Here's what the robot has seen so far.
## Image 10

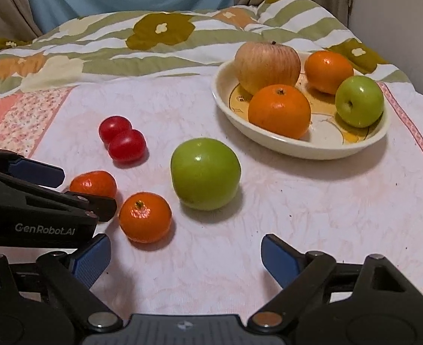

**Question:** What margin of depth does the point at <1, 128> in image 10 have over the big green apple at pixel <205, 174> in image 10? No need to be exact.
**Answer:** 123 mm

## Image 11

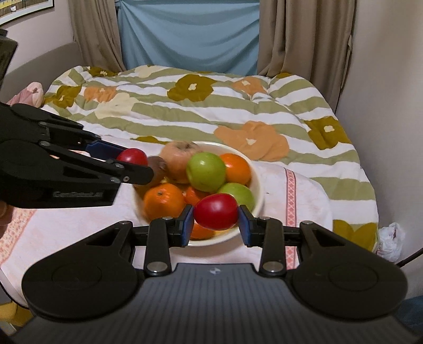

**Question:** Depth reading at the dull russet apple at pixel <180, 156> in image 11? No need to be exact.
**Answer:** 281 mm

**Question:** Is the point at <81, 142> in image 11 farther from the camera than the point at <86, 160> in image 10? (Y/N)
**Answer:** N

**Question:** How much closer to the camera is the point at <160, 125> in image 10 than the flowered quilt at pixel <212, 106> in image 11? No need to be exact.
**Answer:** 543 mm

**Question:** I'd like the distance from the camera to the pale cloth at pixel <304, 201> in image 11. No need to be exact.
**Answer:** 299 mm

